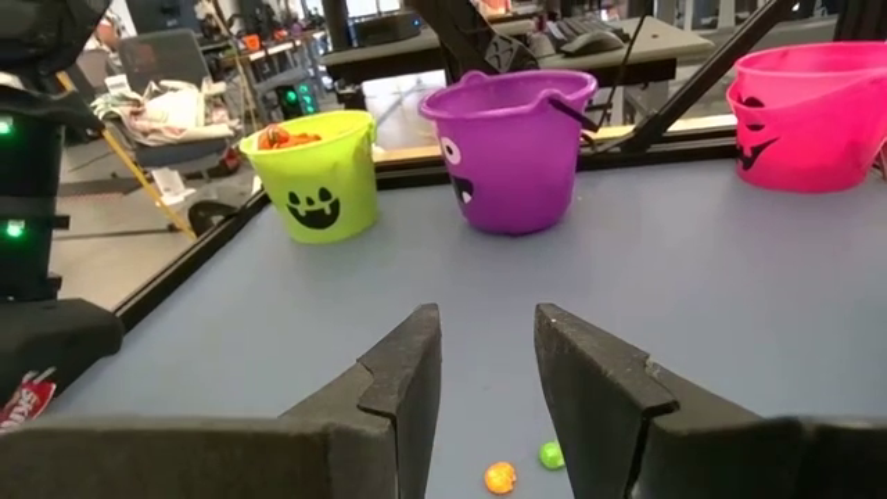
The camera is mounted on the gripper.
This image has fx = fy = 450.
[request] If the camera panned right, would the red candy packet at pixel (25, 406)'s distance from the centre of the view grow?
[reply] yes
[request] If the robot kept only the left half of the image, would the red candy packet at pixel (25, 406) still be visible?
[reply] yes
